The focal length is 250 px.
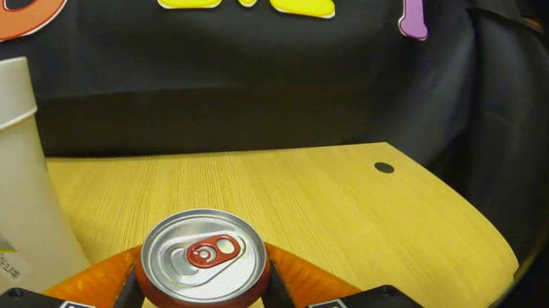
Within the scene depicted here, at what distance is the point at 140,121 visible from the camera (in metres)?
0.453

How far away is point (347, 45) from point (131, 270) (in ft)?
1.998

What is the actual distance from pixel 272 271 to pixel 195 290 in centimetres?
4.2

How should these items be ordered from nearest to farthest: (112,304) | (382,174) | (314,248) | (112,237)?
(112,304) → (112,237) → (314,248) → (382,174)

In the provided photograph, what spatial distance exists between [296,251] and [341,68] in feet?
1.498

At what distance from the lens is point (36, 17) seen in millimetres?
235

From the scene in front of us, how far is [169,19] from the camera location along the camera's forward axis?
14.62 inches

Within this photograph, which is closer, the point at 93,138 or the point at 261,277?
the point at 261,277

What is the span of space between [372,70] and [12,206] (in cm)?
70.8

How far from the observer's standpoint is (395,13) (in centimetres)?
52.7

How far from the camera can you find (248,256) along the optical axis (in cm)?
11.7

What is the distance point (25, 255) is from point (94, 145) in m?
0.416

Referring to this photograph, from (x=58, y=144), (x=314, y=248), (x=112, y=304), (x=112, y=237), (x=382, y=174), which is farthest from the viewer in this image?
(x=382, y=174)

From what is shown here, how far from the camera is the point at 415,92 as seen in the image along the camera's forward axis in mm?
670

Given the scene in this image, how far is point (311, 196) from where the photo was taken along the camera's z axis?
0.455 metres

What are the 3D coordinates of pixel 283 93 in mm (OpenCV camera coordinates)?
(25, -148, 532)

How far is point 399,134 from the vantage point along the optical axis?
0.727 meters

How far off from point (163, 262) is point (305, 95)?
513mm

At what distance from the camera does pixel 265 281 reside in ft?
0.372

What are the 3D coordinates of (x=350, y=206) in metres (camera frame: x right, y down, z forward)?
(0.145, 0.108, 0.439)

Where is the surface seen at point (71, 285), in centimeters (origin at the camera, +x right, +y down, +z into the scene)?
(-8.1, 6.9, 6.6)

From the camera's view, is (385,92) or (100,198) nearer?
(100,198)

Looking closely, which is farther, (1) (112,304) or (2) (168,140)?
(2) (168,140)
